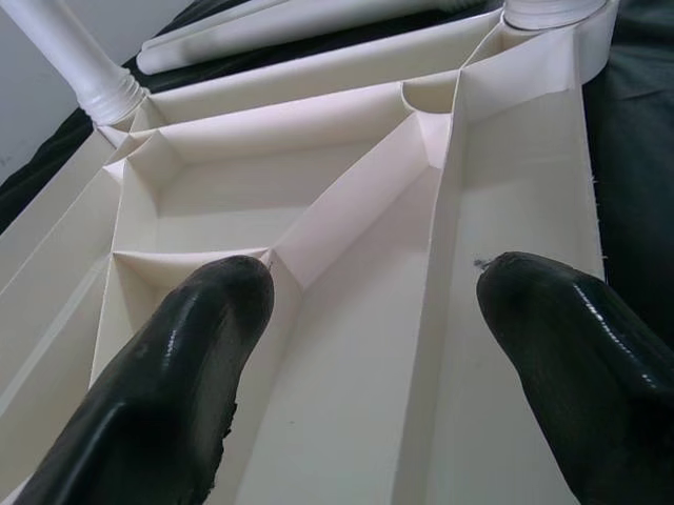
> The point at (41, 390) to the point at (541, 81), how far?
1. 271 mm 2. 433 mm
1
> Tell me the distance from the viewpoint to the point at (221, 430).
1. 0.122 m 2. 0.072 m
2
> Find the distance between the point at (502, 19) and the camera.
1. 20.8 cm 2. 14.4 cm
1
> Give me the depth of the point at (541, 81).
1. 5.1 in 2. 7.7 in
2
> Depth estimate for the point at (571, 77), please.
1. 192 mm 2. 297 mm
1
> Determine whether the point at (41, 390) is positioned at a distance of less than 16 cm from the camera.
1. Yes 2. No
2
